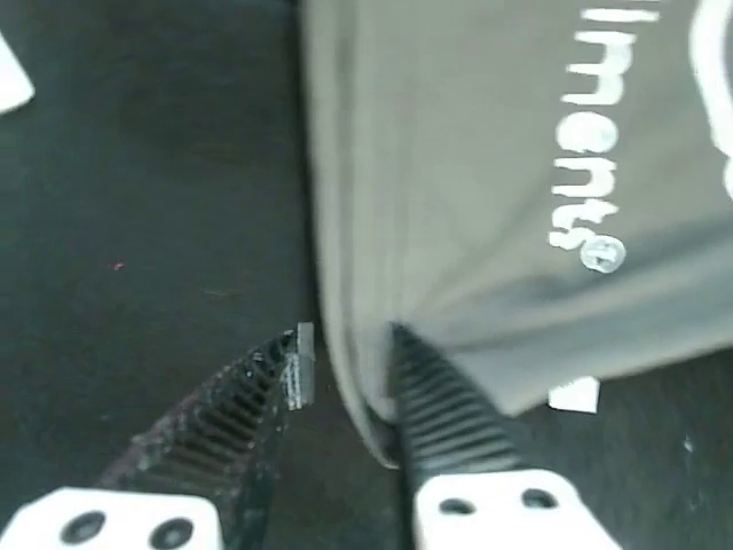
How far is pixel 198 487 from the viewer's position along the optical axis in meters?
0.076

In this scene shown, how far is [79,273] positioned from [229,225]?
55 millimetres

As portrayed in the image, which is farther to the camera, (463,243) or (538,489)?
(463,243)

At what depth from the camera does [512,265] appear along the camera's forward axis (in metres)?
0.163

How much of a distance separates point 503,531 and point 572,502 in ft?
0.038

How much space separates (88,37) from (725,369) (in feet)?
0.778

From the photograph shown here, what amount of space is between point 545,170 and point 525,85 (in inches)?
1.04

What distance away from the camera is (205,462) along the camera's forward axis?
8.0 centimetres

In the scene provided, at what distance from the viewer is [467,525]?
0.069 meters

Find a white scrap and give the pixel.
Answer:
(13, 86)

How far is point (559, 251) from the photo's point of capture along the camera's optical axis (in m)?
0.162

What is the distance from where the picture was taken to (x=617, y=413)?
180 millimetres

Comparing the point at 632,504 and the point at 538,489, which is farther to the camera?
the point at 632,504

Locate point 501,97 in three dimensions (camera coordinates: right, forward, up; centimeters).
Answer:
(4.5, 15.9, 5.2)

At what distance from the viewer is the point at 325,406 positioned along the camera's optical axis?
0.181 m

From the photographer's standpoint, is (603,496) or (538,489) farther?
(603,496)

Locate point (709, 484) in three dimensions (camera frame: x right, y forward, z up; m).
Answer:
(0.128, 0.187, -0.078)

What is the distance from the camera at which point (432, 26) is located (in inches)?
6.05
